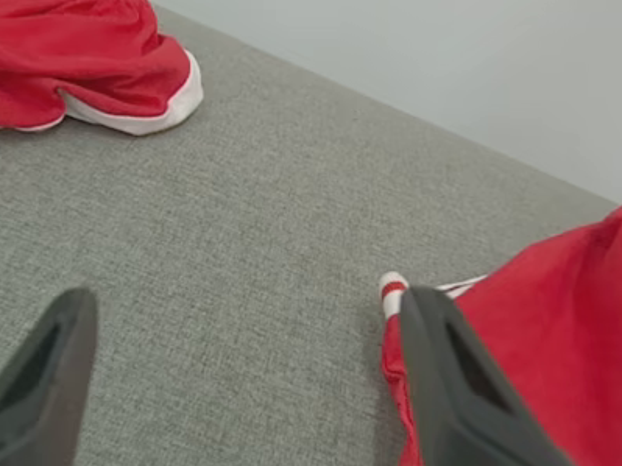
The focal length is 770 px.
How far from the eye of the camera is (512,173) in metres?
0.431

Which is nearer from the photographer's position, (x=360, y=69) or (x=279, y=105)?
(x=279, y=105)

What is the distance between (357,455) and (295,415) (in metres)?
0.020

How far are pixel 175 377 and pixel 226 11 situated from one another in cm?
47.3

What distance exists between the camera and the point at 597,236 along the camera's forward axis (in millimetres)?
281

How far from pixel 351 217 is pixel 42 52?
0.138 m

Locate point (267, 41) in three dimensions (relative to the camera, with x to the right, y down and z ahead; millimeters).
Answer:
(-38, -160, 634)

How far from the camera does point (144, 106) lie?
11.65 inches

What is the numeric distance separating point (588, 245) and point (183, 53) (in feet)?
0.583

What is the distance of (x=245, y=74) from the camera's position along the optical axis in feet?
1.332

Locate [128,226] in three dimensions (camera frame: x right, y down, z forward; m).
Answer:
(-0.062, -0.002, 0.252)

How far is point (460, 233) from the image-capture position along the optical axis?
335 millimetres

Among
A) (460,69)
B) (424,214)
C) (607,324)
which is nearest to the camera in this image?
(607,324)

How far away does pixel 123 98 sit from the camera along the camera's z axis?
0.964 ft

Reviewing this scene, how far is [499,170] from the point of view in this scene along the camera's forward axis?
427 mm

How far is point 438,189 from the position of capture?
370mm

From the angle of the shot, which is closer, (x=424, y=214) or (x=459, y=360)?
(x=459, y=360)

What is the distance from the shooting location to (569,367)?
0.262 m

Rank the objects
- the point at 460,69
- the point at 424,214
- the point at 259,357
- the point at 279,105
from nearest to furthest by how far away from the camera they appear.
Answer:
the point at 259,357
the point at 424,214
the point at 279,105
the point at 460,69

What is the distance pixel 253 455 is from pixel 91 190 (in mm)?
112

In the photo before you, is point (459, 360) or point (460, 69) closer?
point (459, 360)

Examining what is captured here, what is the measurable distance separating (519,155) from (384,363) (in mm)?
462

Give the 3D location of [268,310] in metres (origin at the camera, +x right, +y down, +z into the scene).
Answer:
(-0.014, 0.025, 0.245)
